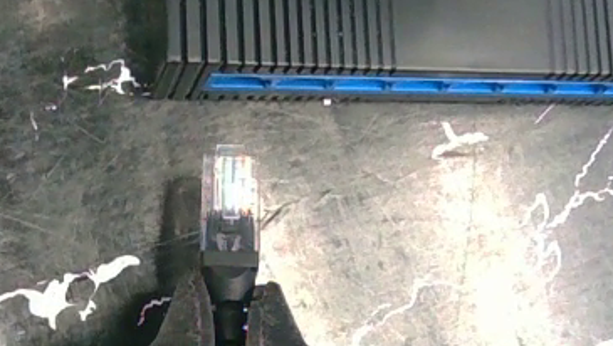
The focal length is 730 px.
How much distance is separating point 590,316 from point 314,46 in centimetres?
10.5

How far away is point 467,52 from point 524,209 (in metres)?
0.049

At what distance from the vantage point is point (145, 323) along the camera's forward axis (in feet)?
0.535

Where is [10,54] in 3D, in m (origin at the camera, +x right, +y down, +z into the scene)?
(-0.068, -0.027, 0.163)

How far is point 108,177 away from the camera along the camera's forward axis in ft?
0.543

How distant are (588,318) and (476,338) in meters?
0.033

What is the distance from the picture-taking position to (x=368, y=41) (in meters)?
0.161

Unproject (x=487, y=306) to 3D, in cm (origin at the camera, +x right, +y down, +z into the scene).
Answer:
(4.6, 3.4, 18.8)

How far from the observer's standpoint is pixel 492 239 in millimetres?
191

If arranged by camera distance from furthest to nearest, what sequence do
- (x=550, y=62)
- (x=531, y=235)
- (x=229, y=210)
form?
(x=531, y=235) → (x=550, y=62) → (x=229, y=210)

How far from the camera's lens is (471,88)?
0.593 ft

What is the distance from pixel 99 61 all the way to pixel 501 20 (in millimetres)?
93

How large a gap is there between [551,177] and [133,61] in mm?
113

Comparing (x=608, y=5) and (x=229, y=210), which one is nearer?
(x=229, y=210)

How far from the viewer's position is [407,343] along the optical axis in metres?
0.180

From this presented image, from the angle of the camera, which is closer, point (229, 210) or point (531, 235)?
point (229, 210)

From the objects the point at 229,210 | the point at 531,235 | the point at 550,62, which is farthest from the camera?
the point at 531,235

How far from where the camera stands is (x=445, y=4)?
168mm

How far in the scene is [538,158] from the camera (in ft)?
0.651

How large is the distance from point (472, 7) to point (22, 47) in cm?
10.3

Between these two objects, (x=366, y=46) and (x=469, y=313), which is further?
(x=469, y=313)

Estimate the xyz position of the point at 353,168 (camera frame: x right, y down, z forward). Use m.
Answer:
(0.011, -0.001, 0.183)

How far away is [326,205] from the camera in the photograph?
0.589 feet
